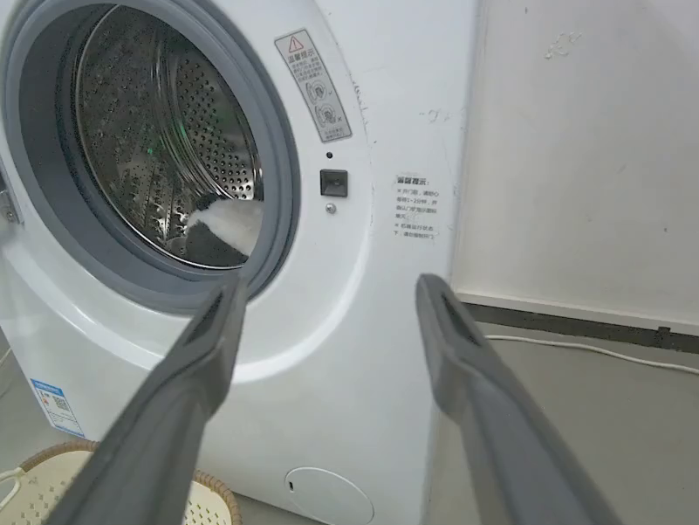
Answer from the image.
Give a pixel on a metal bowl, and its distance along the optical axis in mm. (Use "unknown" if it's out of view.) unknown
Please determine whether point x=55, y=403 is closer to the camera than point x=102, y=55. no
